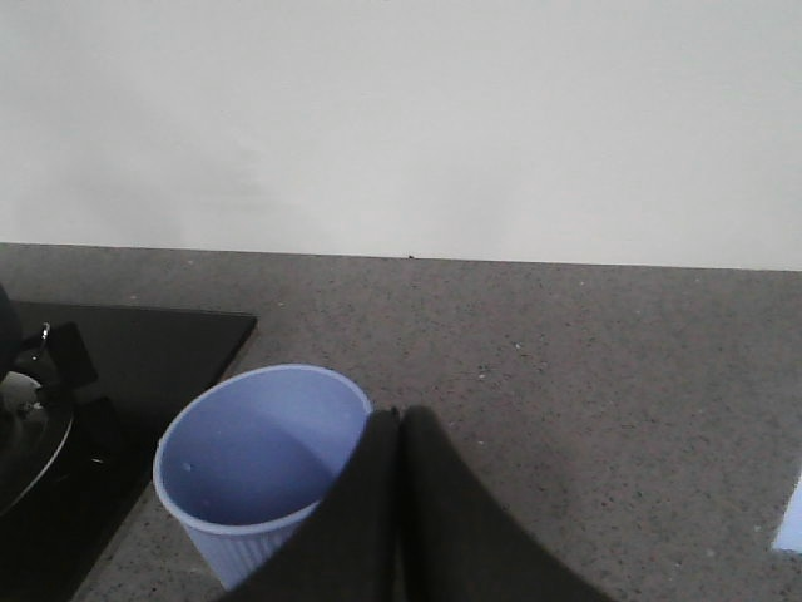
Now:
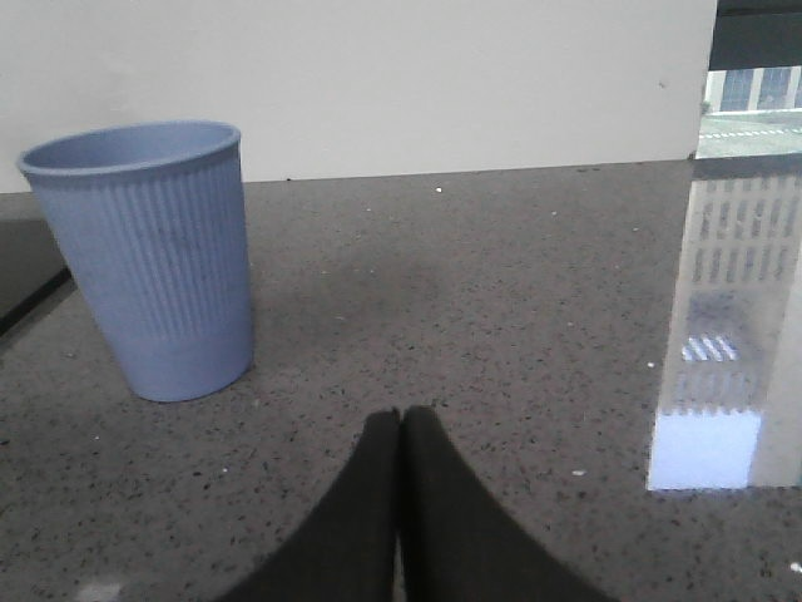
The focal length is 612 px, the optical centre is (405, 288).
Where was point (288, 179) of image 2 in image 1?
[410, 257]
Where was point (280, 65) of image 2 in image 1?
[409, 149]
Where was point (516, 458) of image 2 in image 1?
out of view
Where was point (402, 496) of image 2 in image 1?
on the gripper
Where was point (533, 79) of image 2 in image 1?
[697, 179]
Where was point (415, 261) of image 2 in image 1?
[544, 435]
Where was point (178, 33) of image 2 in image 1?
[306, 112]
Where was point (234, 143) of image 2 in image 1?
hidden
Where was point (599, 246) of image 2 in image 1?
[761, 443]
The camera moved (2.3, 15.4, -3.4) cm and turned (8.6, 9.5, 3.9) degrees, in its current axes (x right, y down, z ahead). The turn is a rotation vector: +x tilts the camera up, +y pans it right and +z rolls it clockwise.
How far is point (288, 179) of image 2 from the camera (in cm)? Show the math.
Match in image 1: (410, 257)
Lens distortion: small
Without the rotation = (410, 257) rotated by (-8.6, -9.5, -3.9) degrees = (308, 353)
Shift in y = 353 - 179 = 174 px
Pixels from centre = 353 - 288 = 65 px
Depth = (focal length * move down - pixels from centre * move ahead) / shift = (612 * 15.4 - 65 * (-3.4)) / 174 = (9424.8 - (-221)) / 174 = 9645.8 / 174 = 55.4 cm
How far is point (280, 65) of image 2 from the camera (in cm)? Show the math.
Match in image 1: (409, 149)
Lens distortion: small
Without the rotation = (409, 149) rotated by (-8.6, -9.5, -3.9) degrees = (301, 245)
Shift in y = 245 - 65 = 180 px
Pixels from centre = 245 - 288 = -43 px
Depth = (focal length * move down - pixels from centre * move ahead) / shift = (612 * 15.4 - (-43) * (-3.4)) / 180 = (9424.8 - 146.2) / 180 = 9278.6 / 180 = 51.5 cm
